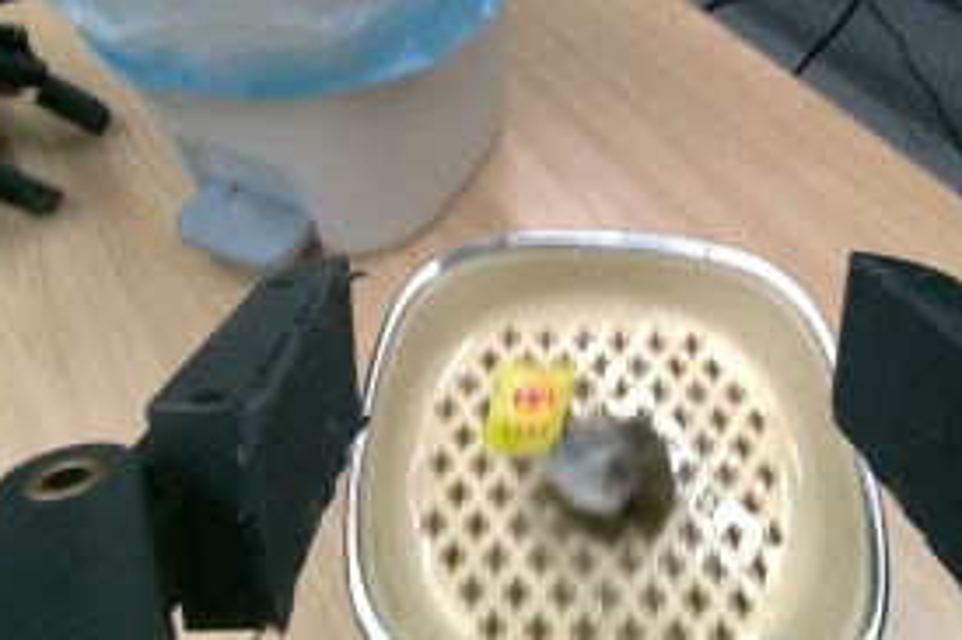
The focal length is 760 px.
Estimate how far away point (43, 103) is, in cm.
44.8
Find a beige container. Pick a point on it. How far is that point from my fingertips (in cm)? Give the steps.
Where the fingertips would meet: pixel (590, 292), depth ≈ 11.2 cm
Beige container: pixel (344, 169), depth ≈ 35.3 cm
Forward = object depth − fingertip depth = 35.3 − 11.2 = 24.1 cm
Right of the fingertips ≈ -9.5 cm
Down from the fingertips ≈ -4.3 cm
Distance = √(forward² + right² + down²) = √(24.1² + (-9.5)² + (-4.3)²) = 26.3 cm
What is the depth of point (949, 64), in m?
1.562
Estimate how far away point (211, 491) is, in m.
0.067
